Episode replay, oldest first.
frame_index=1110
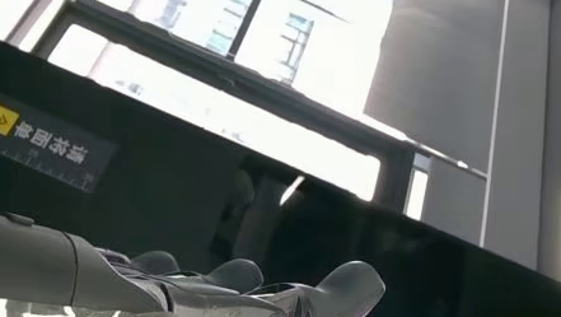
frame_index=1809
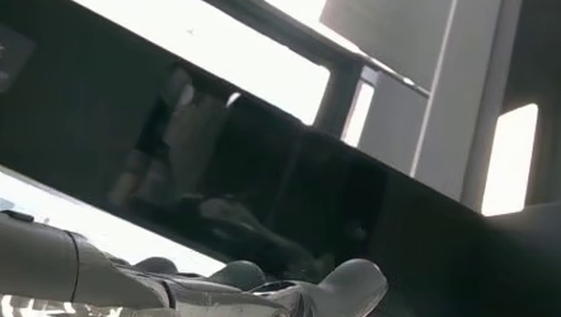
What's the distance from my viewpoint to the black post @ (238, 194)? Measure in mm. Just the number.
450

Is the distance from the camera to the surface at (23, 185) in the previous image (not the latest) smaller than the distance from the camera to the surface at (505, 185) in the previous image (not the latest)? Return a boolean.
True

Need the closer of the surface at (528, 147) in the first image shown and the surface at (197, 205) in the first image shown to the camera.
surface at (197, 205) in the first image shown

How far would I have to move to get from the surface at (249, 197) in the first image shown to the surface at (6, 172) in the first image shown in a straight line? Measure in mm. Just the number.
192

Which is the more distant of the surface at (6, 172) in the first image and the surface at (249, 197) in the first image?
surface at (249, 197) in the first image

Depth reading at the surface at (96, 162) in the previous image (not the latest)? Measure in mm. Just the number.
427

